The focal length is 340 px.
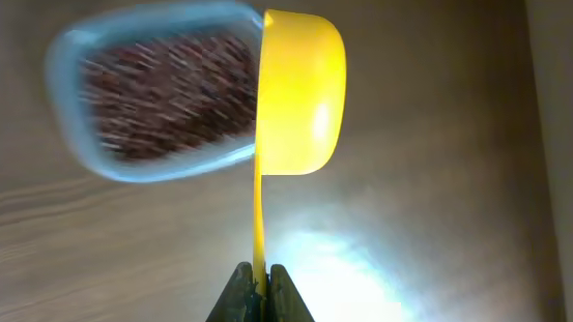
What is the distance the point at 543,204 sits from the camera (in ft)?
1.569

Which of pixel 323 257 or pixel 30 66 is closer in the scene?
pixel 30 66

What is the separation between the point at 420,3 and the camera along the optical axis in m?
0.393

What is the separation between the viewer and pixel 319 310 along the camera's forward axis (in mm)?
373

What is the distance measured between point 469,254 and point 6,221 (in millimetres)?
503

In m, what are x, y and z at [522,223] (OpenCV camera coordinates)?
(0.315, 0.083, 0.467)

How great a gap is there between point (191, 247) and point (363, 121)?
8.85 inches

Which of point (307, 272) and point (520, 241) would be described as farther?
point (520, 241)

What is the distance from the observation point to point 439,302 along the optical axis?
0.429 m

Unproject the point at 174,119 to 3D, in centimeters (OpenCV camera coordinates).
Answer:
(-9.1, -3.4, 26.8)

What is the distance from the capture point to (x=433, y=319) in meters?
0.427

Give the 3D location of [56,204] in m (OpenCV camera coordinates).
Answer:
(-0.200, 0.038, 0.279)

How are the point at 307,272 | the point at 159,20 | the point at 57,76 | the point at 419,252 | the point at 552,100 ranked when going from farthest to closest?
the point at 552,100 → the point at 419,252 → the point at 307,272 → the point at 159,20 → the point at 57,76

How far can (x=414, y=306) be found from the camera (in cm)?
41.6

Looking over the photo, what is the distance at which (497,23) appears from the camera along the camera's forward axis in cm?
43.4

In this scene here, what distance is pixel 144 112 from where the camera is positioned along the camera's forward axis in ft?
0.844

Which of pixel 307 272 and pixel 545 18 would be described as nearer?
pixel 307 272

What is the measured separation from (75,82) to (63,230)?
140 mm

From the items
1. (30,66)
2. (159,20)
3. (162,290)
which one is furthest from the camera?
(162,290)

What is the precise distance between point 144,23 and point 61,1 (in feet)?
0.350

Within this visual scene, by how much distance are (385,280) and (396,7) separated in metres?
0.312

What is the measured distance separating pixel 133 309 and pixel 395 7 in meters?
0.416

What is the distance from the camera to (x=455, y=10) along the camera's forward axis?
1.347ft
